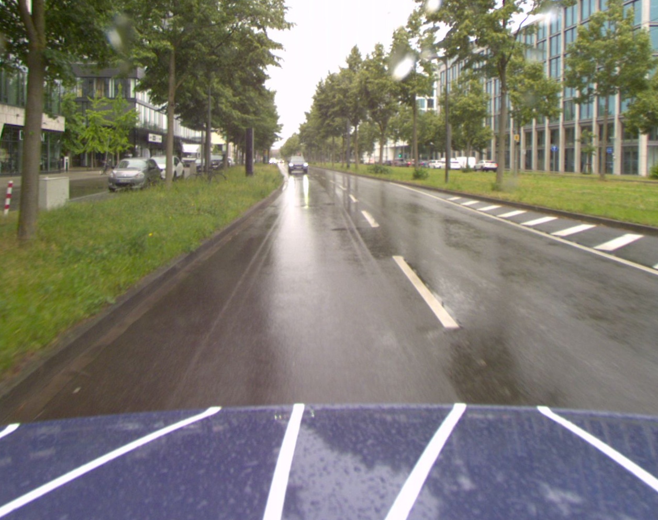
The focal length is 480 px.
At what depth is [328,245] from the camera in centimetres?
892

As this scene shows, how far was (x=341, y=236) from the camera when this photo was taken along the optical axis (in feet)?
30.9

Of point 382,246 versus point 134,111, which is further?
point 134,111

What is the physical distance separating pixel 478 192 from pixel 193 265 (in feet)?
40.4

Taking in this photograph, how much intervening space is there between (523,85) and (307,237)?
31160 millimetres

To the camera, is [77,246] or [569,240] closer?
[77,246]

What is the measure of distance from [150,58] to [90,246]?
8.90 meters

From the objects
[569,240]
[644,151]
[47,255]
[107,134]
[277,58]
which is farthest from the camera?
[644,151]

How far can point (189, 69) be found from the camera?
17.3 meters

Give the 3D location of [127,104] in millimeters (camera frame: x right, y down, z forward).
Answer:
(-23208, -17595, 51256)

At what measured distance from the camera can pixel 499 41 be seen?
14.3 metres

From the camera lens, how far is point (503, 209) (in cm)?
1365

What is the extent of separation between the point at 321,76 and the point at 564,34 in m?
45.4

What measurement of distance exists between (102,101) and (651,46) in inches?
1738

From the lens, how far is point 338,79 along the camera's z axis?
1690 inches

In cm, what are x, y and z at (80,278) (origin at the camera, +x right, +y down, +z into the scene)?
(-293, 21, 559)

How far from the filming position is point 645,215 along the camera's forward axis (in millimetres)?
11365

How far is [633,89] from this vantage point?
2602 cm

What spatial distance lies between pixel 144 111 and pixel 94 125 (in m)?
8.85

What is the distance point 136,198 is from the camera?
478 inches

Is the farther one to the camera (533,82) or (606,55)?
(533,82)

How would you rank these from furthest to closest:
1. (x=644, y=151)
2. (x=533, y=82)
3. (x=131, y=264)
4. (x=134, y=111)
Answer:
(x=644, y=151)
(x=134, y=111)
(x=533, y=82)
(x=131, y=264)

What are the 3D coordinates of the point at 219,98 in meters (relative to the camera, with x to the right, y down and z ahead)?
(-5.51, -7.96, 22.42)
